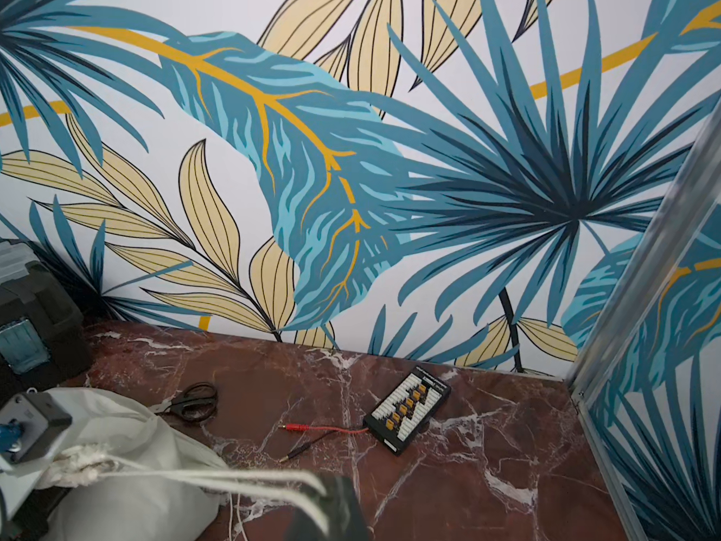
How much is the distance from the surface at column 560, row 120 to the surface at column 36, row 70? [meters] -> Approximately 0.693 m.
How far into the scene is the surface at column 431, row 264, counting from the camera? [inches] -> 23.4 in, roughly.
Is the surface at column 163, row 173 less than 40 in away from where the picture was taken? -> yes
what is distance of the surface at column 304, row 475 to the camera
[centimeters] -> Looks like 45.3 cm.
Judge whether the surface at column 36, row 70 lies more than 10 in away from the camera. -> yes
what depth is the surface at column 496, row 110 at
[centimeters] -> Its depth is about 47.8 cm.
